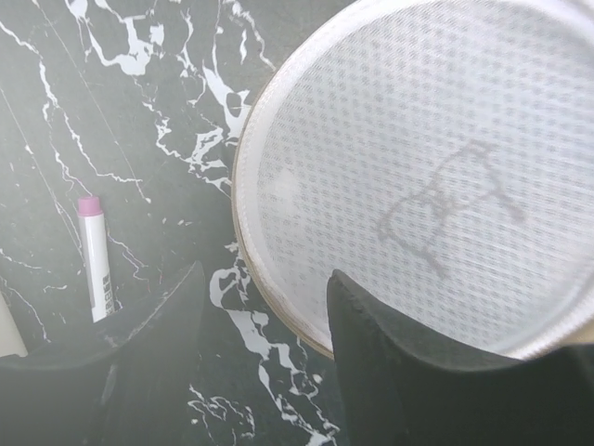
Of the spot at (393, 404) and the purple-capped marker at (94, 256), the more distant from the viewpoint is the purple-capped marker at (94, 256).
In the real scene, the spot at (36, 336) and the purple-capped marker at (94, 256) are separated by 2.7 inches, point to point.
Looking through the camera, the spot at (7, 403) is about 1.8 inches away.
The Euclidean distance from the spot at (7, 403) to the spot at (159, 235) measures 5.6 inches.
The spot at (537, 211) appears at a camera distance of 6.4 inches.
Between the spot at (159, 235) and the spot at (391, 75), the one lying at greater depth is the spot at (159, 235).
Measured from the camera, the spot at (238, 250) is 7.2 inches away.
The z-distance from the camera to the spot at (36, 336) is 7.8 inches.
